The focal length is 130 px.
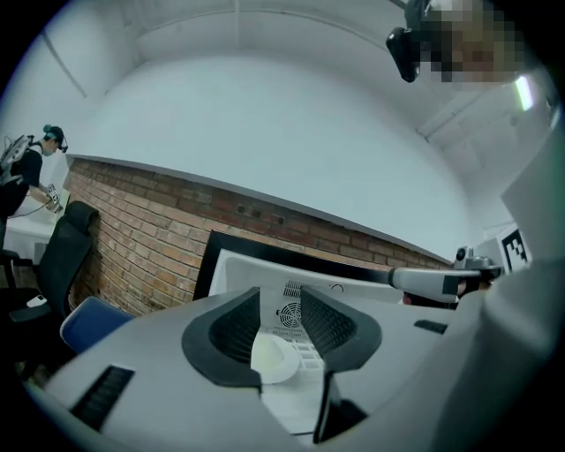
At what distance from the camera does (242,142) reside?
1.674ft

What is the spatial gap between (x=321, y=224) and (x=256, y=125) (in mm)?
573

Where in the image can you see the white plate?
(275, 357)

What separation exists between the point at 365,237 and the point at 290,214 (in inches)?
17.34

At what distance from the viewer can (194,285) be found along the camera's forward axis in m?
0.497

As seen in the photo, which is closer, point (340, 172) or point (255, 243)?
point (255, 243)

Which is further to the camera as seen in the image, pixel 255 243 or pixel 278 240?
pixel 278 240

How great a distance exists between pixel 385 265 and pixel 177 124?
1398mm

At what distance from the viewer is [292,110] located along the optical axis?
59.2cm

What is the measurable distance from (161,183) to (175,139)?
242mm

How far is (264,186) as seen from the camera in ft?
1.609

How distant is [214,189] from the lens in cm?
59.1

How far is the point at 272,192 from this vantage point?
491 millimetres

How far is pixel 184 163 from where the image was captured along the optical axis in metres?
0.454

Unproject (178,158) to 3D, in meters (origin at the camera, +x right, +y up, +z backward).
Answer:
(-0.445, 0.281, -0.454)

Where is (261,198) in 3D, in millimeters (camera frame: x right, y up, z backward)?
(-86, 108, -549)

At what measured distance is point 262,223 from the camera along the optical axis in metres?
0.599

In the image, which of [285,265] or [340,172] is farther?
[340,172]
